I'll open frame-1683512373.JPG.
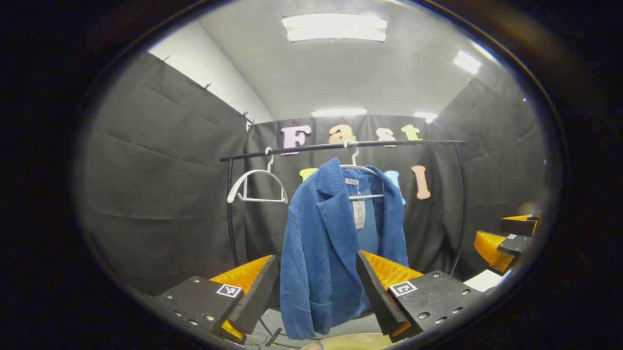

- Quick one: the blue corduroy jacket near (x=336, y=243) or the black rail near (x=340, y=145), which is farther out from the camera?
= black rail
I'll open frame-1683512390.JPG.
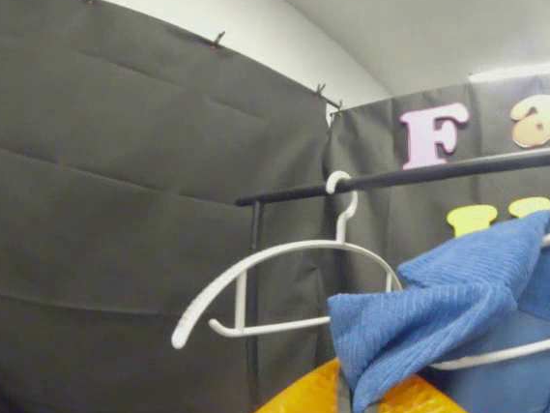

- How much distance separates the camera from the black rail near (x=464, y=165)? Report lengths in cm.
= 25.2
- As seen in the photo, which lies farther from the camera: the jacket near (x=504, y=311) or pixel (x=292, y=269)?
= pixel (x=292, y=269)
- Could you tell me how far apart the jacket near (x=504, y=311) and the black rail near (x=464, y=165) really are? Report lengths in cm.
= 19.3
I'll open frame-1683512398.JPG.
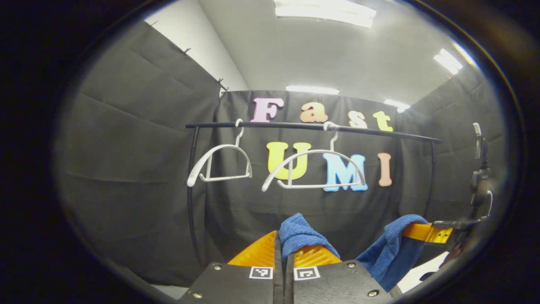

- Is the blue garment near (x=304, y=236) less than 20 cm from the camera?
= yes
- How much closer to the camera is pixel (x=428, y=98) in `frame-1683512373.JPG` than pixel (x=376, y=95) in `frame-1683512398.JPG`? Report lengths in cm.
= 36.0
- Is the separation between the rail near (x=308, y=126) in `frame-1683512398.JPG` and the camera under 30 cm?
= no
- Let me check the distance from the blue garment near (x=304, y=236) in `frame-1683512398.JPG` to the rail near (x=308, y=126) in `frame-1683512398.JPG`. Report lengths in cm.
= 34.8
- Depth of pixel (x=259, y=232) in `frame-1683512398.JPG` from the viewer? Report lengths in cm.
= 79.7
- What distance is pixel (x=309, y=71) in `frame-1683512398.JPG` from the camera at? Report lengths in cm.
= 235.2
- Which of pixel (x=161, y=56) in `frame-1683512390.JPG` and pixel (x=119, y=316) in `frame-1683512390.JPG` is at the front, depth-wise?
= pixel (x=119, y=316) in `frame-1683512390.JPG`
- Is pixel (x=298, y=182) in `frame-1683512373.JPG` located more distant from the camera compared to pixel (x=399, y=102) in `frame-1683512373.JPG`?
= no
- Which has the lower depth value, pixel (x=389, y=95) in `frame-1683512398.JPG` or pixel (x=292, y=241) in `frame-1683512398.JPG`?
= pixel (x=292, y=241) in `frame-1683512398.JPG`
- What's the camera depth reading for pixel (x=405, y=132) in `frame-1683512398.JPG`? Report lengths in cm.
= 87.5
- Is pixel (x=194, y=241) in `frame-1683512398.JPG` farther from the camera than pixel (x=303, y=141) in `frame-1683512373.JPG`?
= no
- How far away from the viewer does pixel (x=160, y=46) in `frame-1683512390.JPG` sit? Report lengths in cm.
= 100.3
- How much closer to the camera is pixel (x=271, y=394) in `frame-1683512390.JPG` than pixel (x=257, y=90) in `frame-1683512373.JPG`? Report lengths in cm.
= 159.2
